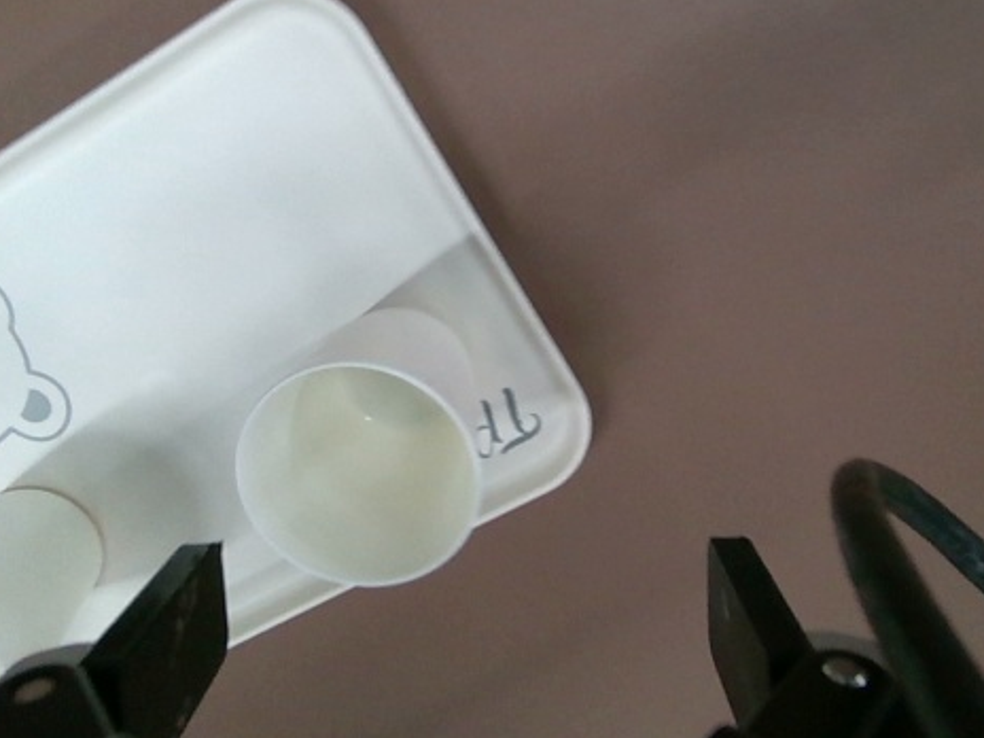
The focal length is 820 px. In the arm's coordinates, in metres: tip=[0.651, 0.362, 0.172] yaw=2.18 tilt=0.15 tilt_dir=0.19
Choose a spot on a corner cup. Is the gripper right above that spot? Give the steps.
Corner cup: at (357, 473)
Going straight down, the gripper lands at: (513, 303)
Error right in the picture ≈ -0.062 m
Error up in the picture ≈ -0.066 m
Picture right, in the arm's axes = (cos(yaw), sin(yaw)) = (cos(2.18), sin(2.18)) = (-0.572, 0.820)
Picture up, in the arm's axes = (-sin(yaw), cos(yaw)) = (-0.820, -0.572)
Move = error right × picture right + error up × picture up = -0.062 × (-0.572, 0.820) + (-0.066) × (-0.820, -0.572) = (0.090, -0.013) m
Goal = tip + move = (0.651, 0.362) + (0.090, -0.013) = (0.741, 0.349) m
Length of the move = √(0.090² + (-0.013)²) = 0.091 m
Lined up (within 0.02 m)? 0.091 ≥ 0.02, so no
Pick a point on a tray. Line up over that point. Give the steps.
Tray: at (200, 211)
Going straight down, the gripper lands at: (513, 303)
Error right in the picture ≈ -0.119 m
Error up in the picture ≈ 0.037 m
Picture right, in the arm's axes = (cos(yaw), sin(yaw)) = (cos(2.18), sin(2.18)) = (-0.572, 0.820)
Picture up, in the arm's axes = (-sin(yaw), cos(yaw)) = (-0.820, -0.572)
Move = error right × picture right + error up × picture up = -0.119 × (-0.572, 0.820) + 0.037 × (-0.820, -0.572) = (0.038, -0.119) m
Goal = tip + move = (0.651, 0.362) + (0.038, -0.119) = (0.689, 0.243) m
Length of the move = √(0.038² + (-0.119)²) = 0.125 m
Lined up to begin with (within 0.02 m)? 0.125 ≥ 0.02, so no
